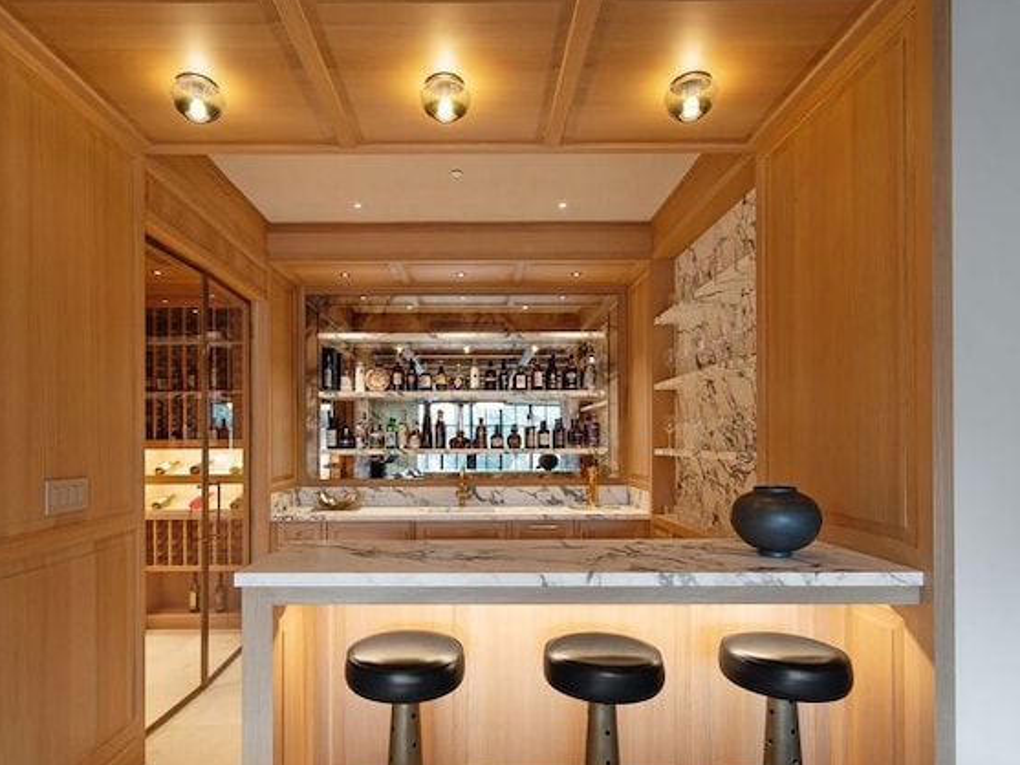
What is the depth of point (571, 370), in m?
5.066
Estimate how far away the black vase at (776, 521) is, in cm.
191.2
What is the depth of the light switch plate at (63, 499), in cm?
228.7
